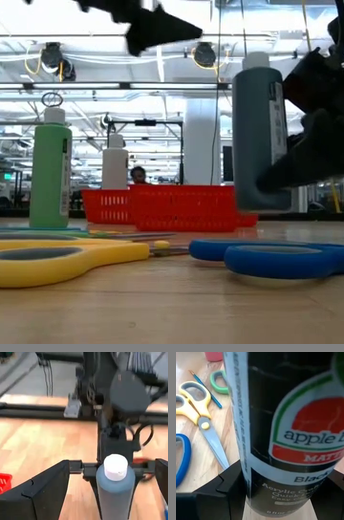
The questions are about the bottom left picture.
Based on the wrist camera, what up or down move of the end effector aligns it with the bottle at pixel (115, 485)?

down by 5.8 centimetres

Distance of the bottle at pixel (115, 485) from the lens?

17.7 centimetres

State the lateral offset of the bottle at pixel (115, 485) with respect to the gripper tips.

right by 1.1 centimetres

